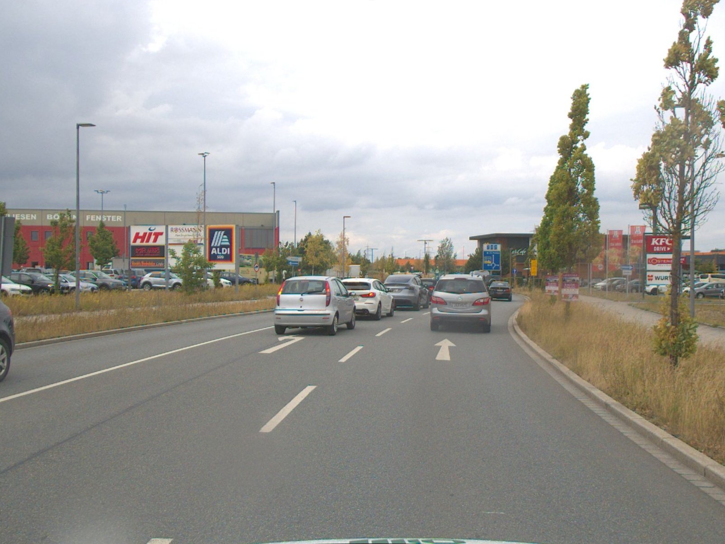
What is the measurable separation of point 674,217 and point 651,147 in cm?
105

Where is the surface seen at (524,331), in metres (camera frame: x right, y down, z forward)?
(4.54, 1.58, 20.43)

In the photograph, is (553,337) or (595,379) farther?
(553,337)

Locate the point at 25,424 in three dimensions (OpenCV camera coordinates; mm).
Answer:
(-3412, 1474, 7450)

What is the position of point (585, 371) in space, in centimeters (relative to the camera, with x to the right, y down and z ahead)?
(346, 147, 1134)

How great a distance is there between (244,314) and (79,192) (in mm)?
8087

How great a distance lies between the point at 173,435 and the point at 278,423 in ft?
3.83

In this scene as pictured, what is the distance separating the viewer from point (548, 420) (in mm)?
7970

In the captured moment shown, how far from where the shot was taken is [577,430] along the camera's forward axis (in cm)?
753

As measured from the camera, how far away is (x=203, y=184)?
43.8m

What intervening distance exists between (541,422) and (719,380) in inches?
98.5

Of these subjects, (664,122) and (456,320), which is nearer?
(664,122)

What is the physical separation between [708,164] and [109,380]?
9.27m

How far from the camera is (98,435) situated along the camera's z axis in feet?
22.4

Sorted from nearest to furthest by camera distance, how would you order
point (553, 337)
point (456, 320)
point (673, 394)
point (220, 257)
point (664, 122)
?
point (673, 394) → point (664, 122) → point (553, 337) → point (456, 320) → point (220, 257)

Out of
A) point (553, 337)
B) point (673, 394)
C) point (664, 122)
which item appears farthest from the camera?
point (553, 337)

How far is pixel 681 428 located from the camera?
281 inches

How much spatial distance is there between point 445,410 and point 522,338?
11.2m

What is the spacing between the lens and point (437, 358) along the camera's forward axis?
13.8m

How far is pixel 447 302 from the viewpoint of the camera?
20261 mm

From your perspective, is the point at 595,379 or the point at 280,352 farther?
the point at 280,352

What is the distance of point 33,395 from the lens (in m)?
9.20

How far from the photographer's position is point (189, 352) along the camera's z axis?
1459cm
